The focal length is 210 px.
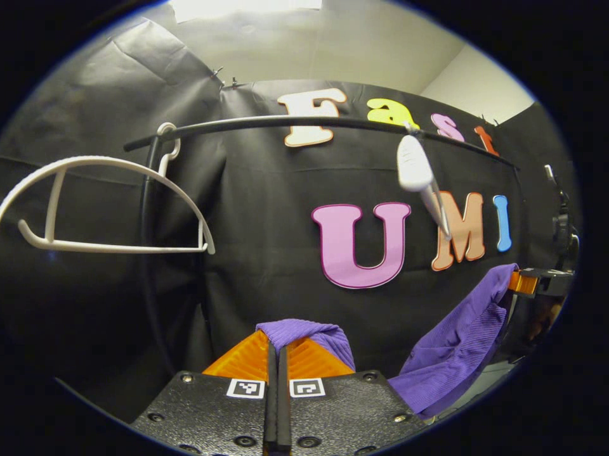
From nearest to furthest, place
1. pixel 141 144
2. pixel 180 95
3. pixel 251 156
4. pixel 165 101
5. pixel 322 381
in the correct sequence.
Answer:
pixel 322 381 → pixel 141 144 → pixel 165 101 → pixel 180 95 → pixel 251 156

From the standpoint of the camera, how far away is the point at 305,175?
609mm

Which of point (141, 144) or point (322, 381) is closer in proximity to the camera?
point (322, 381)

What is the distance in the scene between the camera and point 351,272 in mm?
569

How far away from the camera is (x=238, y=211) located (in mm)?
559

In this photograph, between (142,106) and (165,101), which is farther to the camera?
(165,101)

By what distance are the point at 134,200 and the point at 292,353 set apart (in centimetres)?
35.3

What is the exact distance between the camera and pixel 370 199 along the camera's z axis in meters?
0.603

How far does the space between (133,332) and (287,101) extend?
95.0 centimetres

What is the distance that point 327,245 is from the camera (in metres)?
0.580

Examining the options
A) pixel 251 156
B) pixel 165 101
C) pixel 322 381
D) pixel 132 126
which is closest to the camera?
pixel 322 381

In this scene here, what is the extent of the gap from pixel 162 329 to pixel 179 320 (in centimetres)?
30.8

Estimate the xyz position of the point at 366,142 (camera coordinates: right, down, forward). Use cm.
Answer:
(22.0, -32.8, 61.8)

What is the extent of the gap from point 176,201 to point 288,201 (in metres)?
0.316

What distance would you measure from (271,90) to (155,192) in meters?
0.818

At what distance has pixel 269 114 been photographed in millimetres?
662

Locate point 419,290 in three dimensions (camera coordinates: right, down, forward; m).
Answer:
(0.386, 0.226, 0.563)

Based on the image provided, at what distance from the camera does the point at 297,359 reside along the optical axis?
9.0 cm

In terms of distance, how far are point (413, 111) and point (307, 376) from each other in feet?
3.406

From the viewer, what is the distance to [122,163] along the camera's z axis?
11.6 cm

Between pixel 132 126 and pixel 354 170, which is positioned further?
pixel 354 170

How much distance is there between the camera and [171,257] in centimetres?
38.8

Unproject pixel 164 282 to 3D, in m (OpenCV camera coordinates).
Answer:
(-0.306, 0.138, 0.357)
